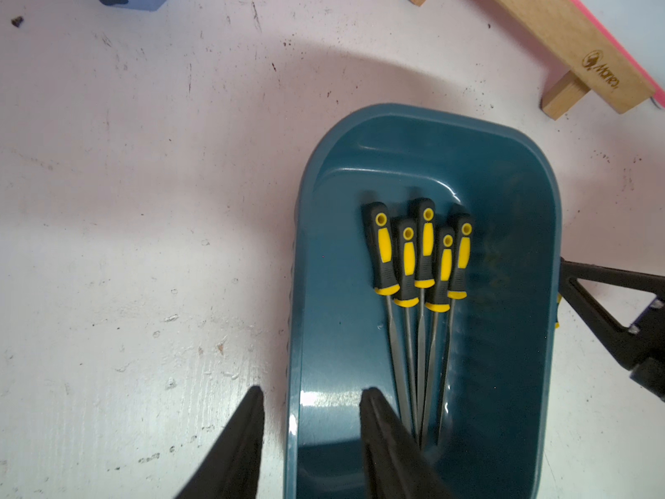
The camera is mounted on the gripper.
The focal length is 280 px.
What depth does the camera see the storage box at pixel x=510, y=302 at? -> 199 mm.
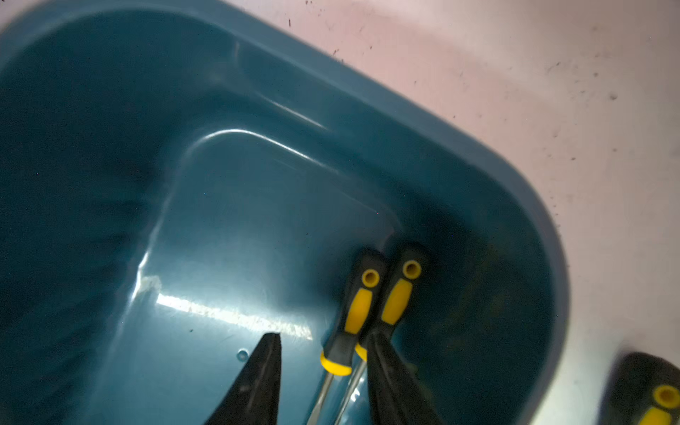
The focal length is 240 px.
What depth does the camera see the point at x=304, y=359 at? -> 142 mm.
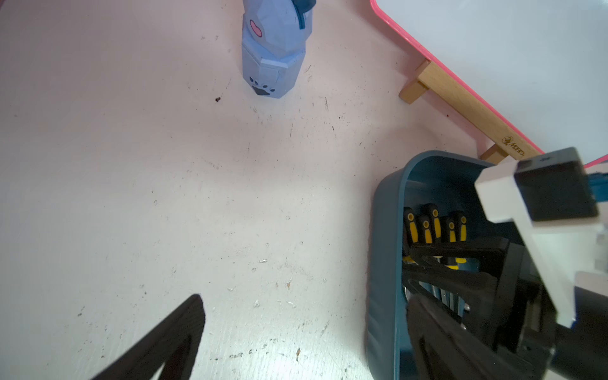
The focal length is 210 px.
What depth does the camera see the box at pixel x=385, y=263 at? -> 209 mm.
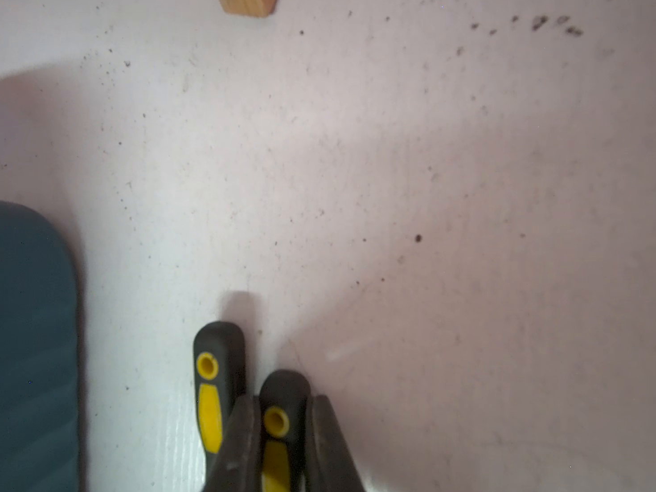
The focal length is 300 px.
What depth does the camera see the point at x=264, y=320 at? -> 105 mm.
